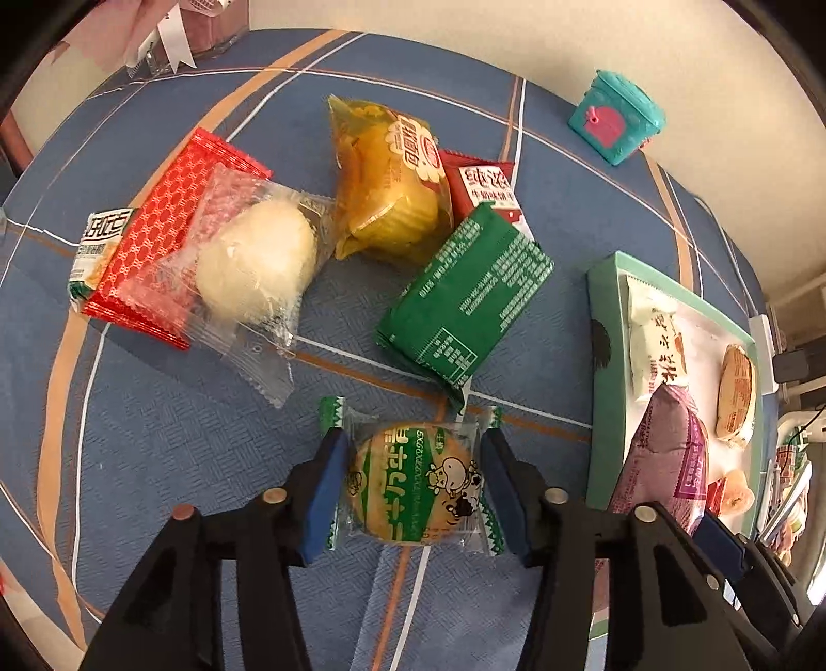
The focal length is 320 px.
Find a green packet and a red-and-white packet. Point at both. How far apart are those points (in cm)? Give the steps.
Green packet: pixel (465, 300), depth ≈ 12.3 cm
Red-and-white packet: pixel (486, 186), depth ≈ 15.7 cm
Difference across the image ≈ 7.6 cm
Depth difference = 15.7 - 12.3 = 3.4 cm
Straight-line distance = sqrt(difference across the image^2 + depth difference^2) = sqrt(7.6^2 + 3.4^2) = 8.3 cm
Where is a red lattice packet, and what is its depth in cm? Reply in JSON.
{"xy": [159, 243], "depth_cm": 11.0}
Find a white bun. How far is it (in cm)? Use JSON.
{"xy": [252, 264], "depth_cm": 10.3}
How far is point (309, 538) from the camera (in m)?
0.067
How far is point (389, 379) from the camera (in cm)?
14.5
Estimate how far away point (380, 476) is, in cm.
10.9
